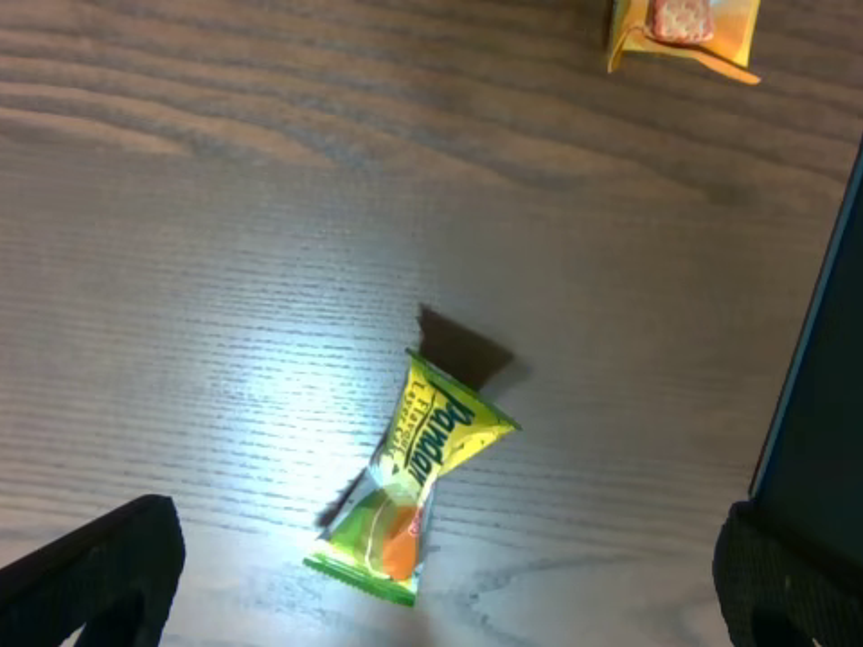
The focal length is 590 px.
If each half of the frame held a separate inventory, which half's inventory, right or left, would be missing the orange-yellow packet at 721,53?
Left.
If you swept your eyes up from the bottom edge of the picture, which of the green packet at 446,423 or the orange-yellow packet at 721,53 would you come to first?
The green packet.
Is the orange-yellow packet at 721,53's pixel x-coordinate greater than half the image width?
Yes.
